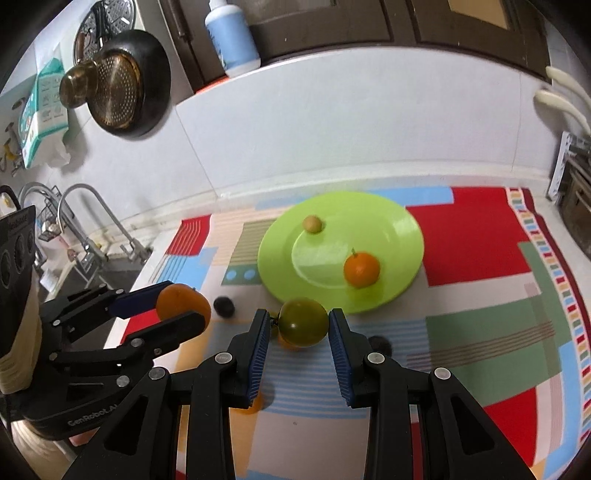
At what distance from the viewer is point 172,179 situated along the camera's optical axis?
39.9 centimetres

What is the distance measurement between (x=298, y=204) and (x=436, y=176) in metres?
0.237

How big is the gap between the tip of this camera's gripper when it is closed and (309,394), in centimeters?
11.4

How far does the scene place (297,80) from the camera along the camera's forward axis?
0.817 ft

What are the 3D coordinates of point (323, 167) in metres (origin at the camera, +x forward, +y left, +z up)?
(0.352, -0.039, 0.142)

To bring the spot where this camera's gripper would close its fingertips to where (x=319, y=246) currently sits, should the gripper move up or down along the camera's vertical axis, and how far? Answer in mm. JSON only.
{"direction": "up", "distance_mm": 48}

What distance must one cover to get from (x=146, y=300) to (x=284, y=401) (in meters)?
0.155

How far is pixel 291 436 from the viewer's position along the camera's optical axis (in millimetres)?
161

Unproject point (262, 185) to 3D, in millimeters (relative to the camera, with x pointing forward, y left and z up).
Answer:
(392, 65, 122)

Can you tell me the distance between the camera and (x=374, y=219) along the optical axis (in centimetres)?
31.4

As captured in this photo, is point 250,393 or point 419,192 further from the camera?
point 419,192

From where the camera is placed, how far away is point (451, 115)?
238 mm

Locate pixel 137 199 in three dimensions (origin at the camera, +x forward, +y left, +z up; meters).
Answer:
(0.446, 0.395, 0.135)

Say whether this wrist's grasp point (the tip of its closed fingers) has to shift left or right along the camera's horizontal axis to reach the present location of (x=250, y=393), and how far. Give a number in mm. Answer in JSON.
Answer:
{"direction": "left", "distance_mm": 18}

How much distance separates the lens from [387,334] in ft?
0.689

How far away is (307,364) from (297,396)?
0.035m

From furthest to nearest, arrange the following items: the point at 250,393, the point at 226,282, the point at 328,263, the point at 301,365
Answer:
the point at 226,282 > the point at 328,263 > the point at 301,365 > the point at 250,393

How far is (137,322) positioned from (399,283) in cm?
38.5

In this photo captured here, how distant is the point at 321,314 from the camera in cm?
11.8

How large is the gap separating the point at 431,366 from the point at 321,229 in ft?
0.771

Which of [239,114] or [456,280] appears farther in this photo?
[239,114]

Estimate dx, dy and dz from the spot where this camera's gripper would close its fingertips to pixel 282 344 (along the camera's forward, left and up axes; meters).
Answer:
(0.102, 0.019, -0.061)

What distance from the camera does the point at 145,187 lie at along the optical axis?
0.418 meters

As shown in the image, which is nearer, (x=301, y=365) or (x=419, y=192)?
(x=301, y=365)

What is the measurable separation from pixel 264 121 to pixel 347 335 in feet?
1.070

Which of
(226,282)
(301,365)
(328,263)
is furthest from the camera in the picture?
(226,282)

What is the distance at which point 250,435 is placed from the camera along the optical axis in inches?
6.54
